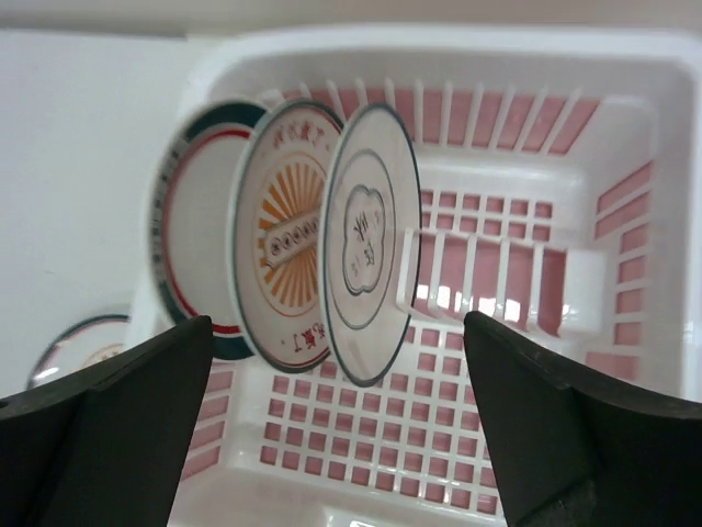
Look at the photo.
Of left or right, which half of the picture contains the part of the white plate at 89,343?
Left.
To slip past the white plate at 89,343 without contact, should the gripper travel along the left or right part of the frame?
Right.
